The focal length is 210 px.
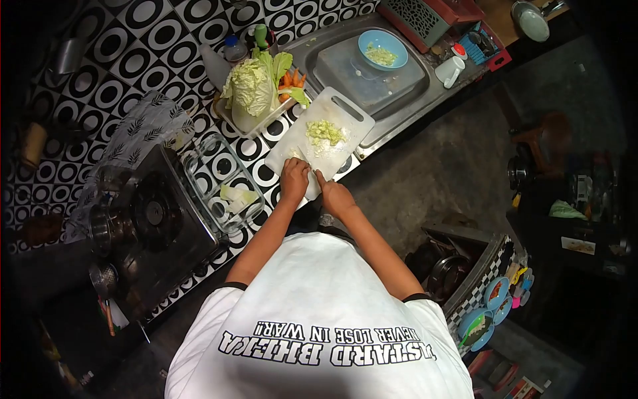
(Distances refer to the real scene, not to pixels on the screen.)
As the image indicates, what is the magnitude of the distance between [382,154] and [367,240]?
1.176 m

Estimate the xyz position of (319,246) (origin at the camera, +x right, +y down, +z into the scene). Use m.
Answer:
(-0.001, 0.099, 0.431)

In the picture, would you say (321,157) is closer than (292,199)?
No

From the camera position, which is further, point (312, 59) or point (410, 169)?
point (410, 169)

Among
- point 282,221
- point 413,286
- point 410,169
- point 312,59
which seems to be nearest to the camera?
point 413,286

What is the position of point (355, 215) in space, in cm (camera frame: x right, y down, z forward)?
(8.2, 3.4, 46.8)

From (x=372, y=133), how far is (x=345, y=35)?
0.429 meters

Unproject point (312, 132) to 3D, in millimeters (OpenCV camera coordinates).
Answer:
(-21, -202, 586)

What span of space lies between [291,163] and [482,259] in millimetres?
979

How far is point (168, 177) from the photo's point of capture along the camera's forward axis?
0.465 metres

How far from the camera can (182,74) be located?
0.405 m

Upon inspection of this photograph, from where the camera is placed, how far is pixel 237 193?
1.943 ft

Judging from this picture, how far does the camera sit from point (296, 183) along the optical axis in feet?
1.739

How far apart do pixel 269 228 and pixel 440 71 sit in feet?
2.901

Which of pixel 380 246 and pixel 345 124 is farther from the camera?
pixel 345 124

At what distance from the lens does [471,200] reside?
5.065 ft

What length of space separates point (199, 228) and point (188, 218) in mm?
43

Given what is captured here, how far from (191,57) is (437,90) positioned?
870 mm

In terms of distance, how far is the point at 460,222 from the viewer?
1391mm

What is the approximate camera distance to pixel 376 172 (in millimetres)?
1450

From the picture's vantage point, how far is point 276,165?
0.603 meters

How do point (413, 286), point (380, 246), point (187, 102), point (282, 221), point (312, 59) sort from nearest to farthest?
1. point (413, 286)
2. point (380, 246)
3. point (282, 221)
4. point (187, 102)
5. point (312, 59)

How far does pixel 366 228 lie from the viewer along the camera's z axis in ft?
1.463
